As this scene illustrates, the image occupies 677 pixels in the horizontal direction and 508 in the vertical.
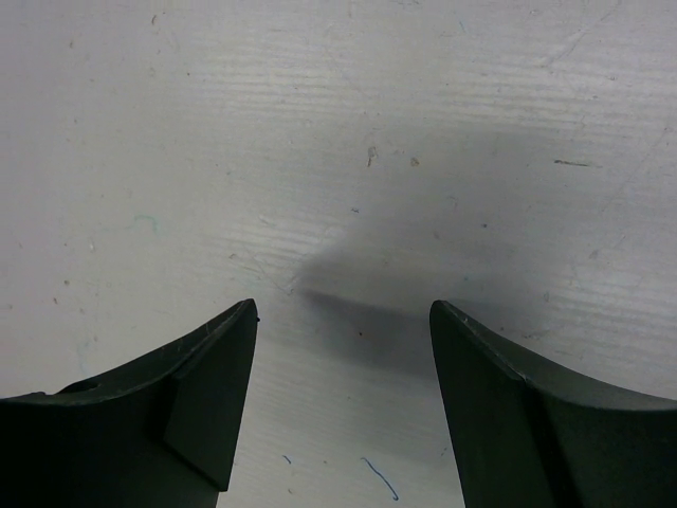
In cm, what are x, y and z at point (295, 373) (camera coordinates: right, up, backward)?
(-2.2, -4.8, -17.8)

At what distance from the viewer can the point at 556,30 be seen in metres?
0.119

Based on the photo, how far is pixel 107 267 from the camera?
0.647ft

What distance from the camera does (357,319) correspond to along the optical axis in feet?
0.532

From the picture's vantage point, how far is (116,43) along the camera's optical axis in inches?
6.52

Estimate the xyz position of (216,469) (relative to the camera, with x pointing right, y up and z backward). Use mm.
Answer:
(-33, -52, -104)

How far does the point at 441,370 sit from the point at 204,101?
0.433 feet

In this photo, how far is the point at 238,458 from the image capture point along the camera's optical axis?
0.660 feet

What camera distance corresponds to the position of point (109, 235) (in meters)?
0.192

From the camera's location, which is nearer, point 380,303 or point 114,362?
point 380,303

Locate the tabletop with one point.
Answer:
[348, 159]

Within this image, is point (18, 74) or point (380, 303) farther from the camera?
point (18, 74)

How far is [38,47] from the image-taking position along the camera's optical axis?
178 mm

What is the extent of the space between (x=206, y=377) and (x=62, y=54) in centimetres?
16.5

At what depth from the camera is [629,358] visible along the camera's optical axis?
134 mm

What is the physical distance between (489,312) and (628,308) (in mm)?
43

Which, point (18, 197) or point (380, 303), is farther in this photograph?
point (18, 197)

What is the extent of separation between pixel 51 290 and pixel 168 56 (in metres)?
0.138
